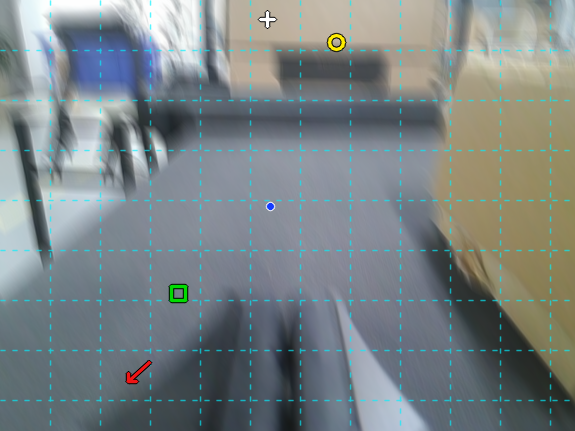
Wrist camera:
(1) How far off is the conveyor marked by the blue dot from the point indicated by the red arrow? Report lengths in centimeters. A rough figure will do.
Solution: 34 centimeters
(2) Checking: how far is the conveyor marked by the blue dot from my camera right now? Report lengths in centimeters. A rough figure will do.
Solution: 60 centimeters
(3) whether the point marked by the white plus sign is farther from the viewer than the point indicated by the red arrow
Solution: Yes
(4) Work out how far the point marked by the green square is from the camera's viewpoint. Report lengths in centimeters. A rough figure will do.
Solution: 40 centimeters
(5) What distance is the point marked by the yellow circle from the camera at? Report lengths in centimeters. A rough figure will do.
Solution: 106 centimeters
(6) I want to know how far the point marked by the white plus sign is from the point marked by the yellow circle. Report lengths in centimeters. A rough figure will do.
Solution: 17 centimeters
